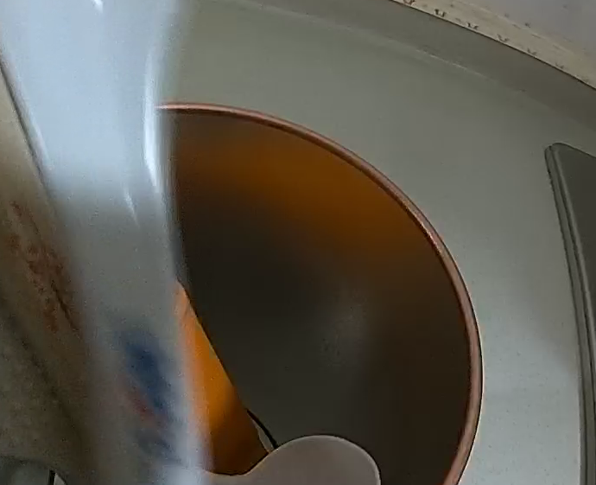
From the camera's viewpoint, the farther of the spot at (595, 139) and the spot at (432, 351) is the spot at (595, 139).
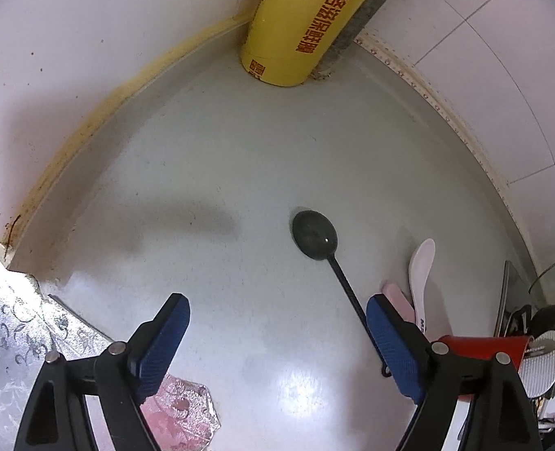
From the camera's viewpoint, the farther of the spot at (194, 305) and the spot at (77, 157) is the spot at (194, 305).
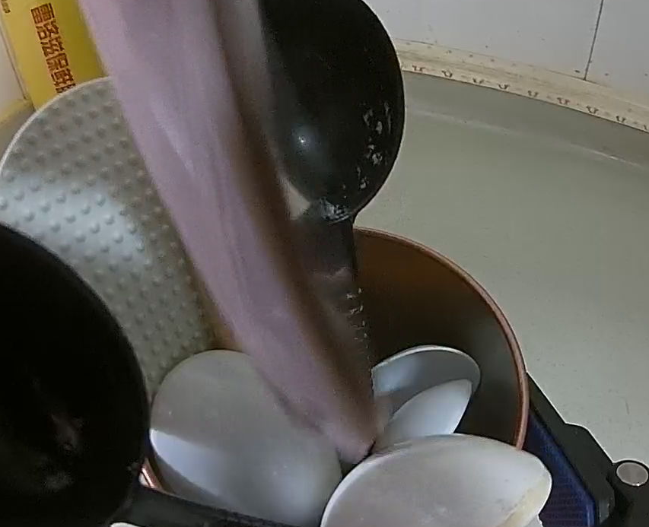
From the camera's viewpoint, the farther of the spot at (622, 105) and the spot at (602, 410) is the spot at (622, 105).
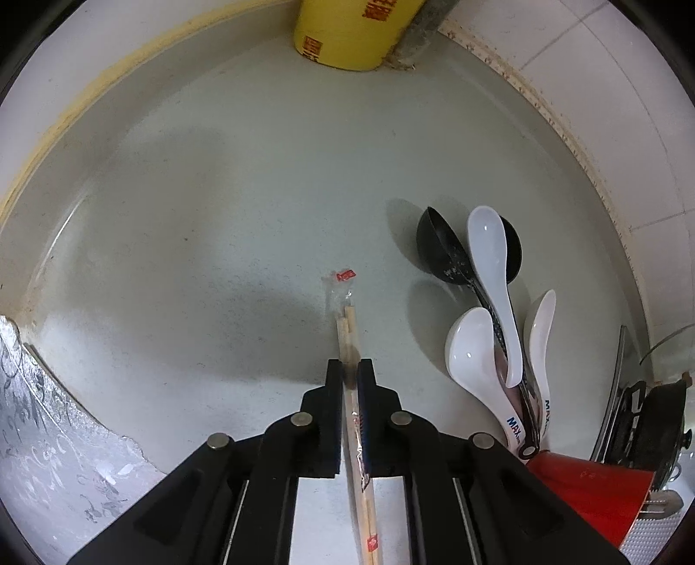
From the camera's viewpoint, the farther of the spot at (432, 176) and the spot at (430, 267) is the spot at (432, 176).
